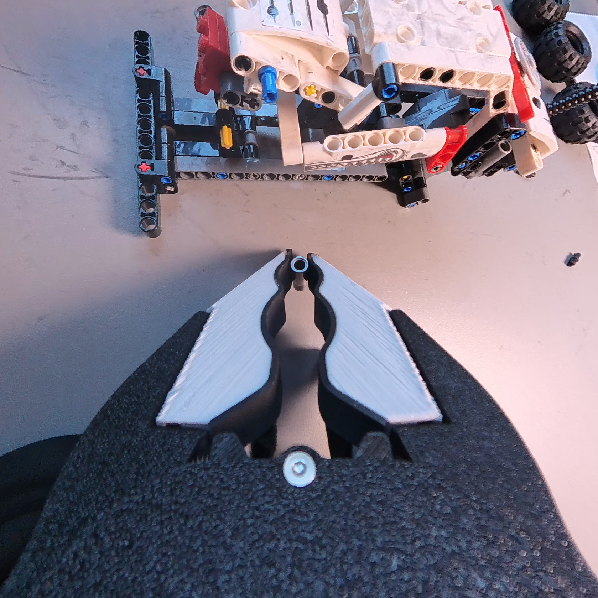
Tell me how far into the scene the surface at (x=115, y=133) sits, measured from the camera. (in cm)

13.4

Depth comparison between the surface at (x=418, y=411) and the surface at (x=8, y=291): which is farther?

surface at (x=8, y=291)

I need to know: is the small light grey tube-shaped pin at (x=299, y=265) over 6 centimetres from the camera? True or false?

True.

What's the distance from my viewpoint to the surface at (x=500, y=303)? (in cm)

20.3

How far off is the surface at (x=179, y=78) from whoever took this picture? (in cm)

14.9

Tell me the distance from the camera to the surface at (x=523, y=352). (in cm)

20.2

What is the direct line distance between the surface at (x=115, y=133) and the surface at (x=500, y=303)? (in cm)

25.5

